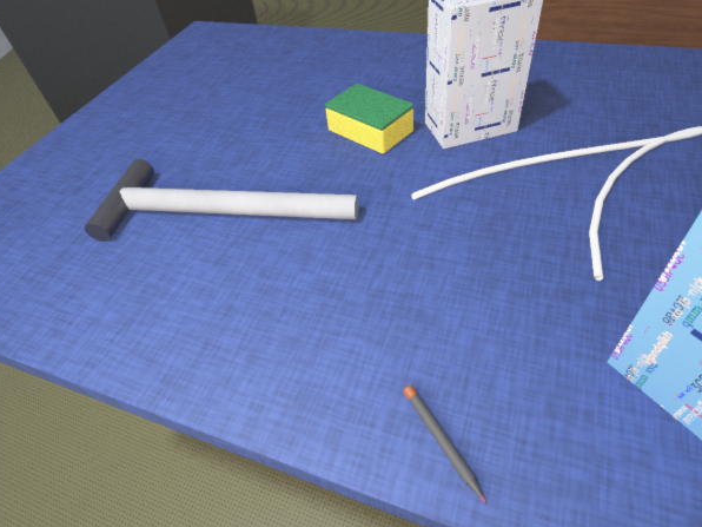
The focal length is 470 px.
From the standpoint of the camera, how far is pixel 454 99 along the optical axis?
506 mm

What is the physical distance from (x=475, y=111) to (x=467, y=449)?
0.363 metres

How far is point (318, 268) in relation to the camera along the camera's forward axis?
1.463 ft

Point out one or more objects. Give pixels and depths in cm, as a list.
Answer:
- hammer (209, 202): 49.3 cm
- box (478, 58): 47.8 cm
- pen (443, 441): 32.0 cm

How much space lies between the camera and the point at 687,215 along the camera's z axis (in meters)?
0.447

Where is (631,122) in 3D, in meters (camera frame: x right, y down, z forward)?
(0.326, -0.165, 0.551)

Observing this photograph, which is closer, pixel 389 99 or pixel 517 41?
pixel 517 41

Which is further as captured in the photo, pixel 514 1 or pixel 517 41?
pixel 517 41

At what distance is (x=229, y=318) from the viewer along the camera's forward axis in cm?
41.6

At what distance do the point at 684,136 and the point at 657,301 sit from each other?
0.329m

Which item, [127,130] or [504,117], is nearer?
[504,117]

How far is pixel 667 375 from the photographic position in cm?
31.2

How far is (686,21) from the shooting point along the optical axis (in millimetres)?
1363

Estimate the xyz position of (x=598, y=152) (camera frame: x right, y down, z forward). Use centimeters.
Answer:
(27.1, -12.1, 51.8)

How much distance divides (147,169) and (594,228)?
1.588ft

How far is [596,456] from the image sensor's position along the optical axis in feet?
1.027

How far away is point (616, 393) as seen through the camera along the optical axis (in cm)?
34.0

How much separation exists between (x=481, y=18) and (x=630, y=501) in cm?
41.4
